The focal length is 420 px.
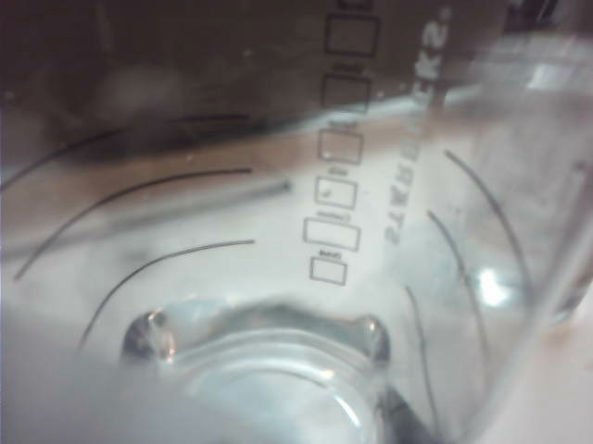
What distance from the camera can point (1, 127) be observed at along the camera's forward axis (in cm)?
19.4

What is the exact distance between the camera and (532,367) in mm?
204

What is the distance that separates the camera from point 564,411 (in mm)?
183

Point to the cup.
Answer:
(306, 232)

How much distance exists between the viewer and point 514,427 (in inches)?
6.96
